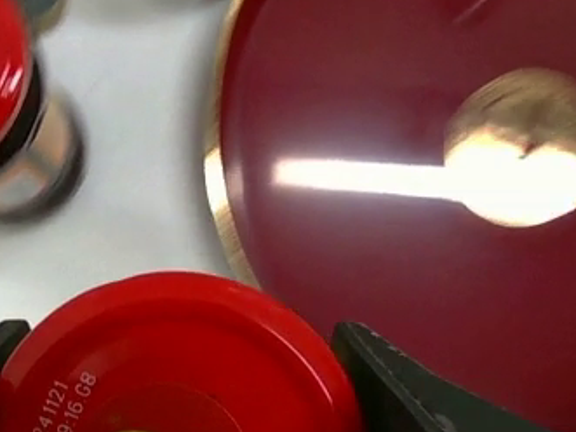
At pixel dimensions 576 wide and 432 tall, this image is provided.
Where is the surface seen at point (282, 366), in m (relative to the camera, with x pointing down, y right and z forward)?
(0.024, -0.001, 0.109)

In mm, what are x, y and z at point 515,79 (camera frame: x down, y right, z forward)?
(-64, 107, 343)

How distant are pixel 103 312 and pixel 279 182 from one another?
0.703 ft

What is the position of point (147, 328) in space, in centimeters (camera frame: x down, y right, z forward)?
(1.8, -2.3, 10.7)

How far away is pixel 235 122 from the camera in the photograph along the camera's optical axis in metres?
0.315

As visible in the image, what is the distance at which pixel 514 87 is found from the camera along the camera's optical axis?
34.2 centimetres

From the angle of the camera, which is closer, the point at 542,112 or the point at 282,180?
the point at 282,180

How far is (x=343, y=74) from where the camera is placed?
0.329m

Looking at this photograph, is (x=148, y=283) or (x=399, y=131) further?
(x=399, y=131)

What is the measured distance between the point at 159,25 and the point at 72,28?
0.134 ft

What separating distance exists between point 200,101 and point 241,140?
0.088 ft

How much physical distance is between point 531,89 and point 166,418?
0.288 m

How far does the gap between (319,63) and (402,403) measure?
0.247 meters

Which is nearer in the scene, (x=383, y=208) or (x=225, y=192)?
(x=225, y=192)

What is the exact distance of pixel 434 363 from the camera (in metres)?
0.321

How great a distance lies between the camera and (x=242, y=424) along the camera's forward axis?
107 mm

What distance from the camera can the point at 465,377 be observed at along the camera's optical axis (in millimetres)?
322

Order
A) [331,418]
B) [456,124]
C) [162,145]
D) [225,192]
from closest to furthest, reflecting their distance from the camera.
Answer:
[331,418]
[225,192]
[162,145]
[456,124]

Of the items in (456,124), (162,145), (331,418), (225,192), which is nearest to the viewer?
(331,418)

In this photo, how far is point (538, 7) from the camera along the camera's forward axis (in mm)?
349

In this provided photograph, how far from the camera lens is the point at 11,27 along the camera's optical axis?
0.178 m

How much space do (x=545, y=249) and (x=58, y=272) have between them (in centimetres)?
22.8

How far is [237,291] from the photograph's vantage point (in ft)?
0.366
